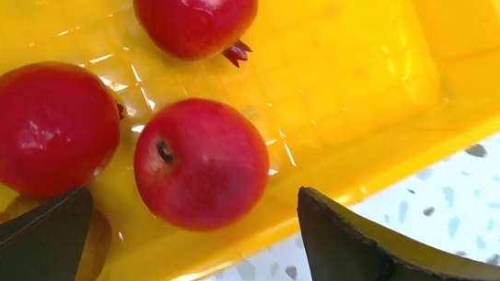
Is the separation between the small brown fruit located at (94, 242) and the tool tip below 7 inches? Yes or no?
Yes.
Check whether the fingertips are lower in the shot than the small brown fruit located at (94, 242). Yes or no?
No.
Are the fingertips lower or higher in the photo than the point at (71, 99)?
Lower.
